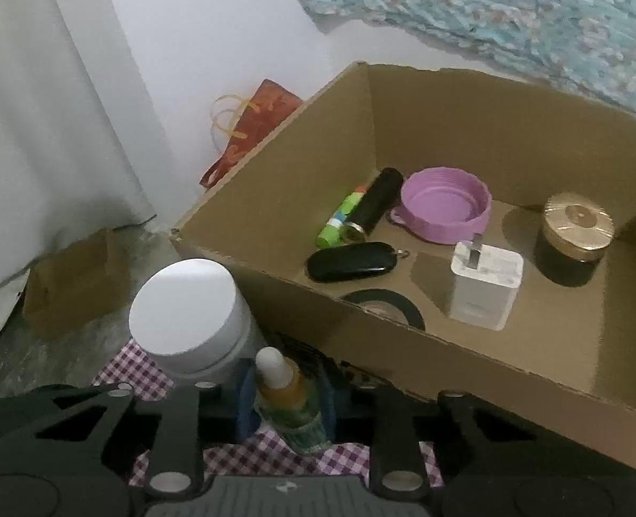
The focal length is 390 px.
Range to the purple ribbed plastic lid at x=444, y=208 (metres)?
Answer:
0.304
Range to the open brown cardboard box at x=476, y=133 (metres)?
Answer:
0.281
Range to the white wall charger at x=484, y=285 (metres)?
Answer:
0.213
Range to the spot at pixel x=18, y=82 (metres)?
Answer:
0.670
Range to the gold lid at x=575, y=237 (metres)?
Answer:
0.221
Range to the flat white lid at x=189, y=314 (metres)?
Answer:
0.154
